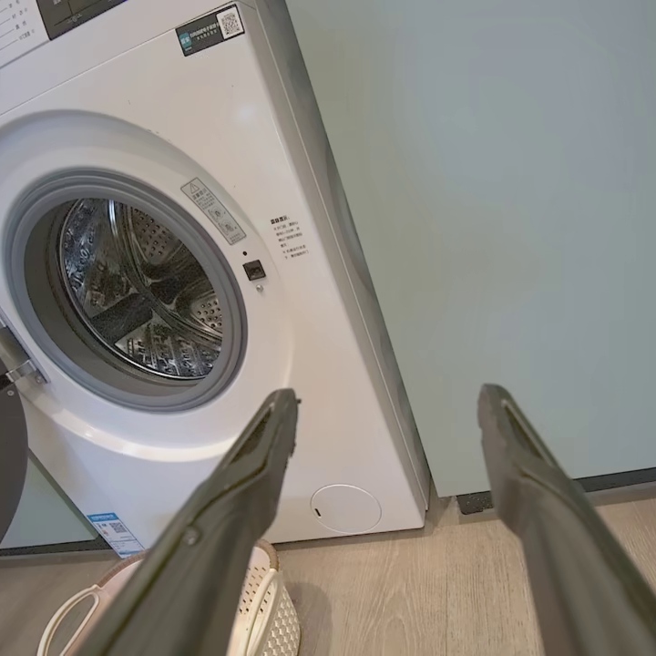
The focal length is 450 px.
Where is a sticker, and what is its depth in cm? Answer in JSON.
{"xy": [196, 189], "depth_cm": 49.8}
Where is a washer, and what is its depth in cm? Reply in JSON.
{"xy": [78, 153], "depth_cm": 49.0}
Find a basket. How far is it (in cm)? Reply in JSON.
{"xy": [257, 625], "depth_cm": 48.9}
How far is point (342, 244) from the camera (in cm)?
51.4
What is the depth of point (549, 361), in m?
0.547
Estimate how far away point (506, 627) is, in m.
0.554
